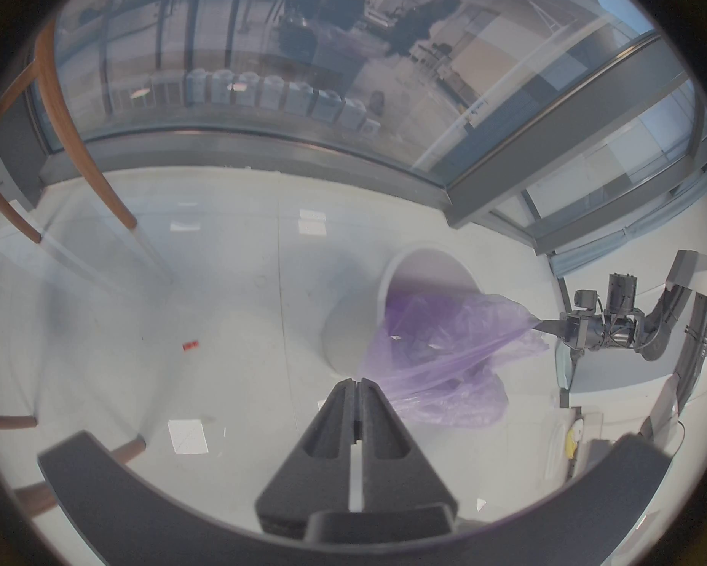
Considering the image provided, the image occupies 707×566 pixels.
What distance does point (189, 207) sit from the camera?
33.4cm

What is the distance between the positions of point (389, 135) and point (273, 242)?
44.3cm

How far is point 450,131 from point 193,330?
2.659 ft

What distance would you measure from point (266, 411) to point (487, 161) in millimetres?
943

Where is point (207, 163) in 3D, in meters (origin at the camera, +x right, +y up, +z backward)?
(-0.349, 0.286, -0.356)

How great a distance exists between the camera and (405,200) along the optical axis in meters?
0.645

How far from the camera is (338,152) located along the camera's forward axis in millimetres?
506

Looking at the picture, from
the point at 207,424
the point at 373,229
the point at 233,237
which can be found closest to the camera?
the point at 207,424

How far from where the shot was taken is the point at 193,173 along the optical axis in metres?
0.352

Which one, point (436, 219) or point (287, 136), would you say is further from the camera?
point (436, 219)

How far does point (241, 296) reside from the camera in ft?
1.119

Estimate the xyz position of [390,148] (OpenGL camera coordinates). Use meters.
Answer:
(0.115, 0.412, -0.526)

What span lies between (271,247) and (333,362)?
0.879 feet

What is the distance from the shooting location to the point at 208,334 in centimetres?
29.5

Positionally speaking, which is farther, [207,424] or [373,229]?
[373,229]

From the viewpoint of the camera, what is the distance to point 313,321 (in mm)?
391

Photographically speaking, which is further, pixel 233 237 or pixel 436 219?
pixel 436 219

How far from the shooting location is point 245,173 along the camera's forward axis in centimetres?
41.1

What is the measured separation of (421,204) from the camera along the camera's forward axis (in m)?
0.674

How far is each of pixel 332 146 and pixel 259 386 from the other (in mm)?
612

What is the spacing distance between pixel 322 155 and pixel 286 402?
1.931ft

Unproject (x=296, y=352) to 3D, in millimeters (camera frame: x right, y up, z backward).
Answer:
(-110, -133, -357)

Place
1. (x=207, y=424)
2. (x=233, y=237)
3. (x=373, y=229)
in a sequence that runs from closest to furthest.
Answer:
(x=207, y=424), (x=233, y=237), (x=373, y=229)
